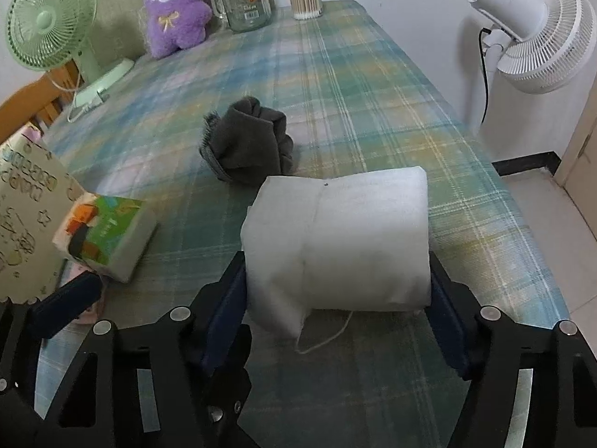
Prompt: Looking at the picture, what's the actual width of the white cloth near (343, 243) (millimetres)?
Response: 68 millimetres

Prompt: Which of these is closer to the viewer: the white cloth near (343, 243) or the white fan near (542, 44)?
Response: The white cloth

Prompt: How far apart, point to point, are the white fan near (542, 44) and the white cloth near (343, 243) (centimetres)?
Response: 56 centimetres

